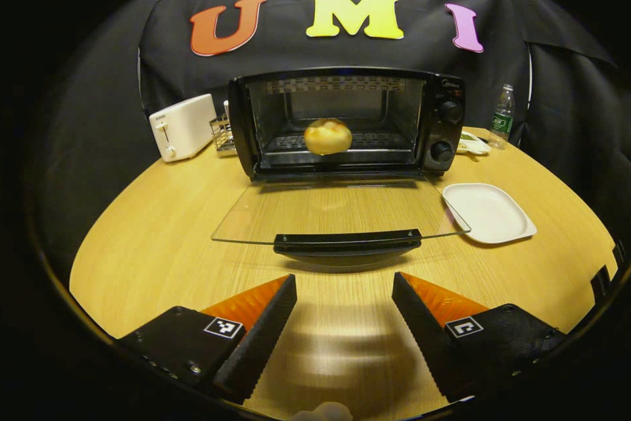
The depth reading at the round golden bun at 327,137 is 27cm.
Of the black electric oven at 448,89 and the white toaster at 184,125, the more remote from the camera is the white toaster.
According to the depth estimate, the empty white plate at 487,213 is 25cm from the camera.
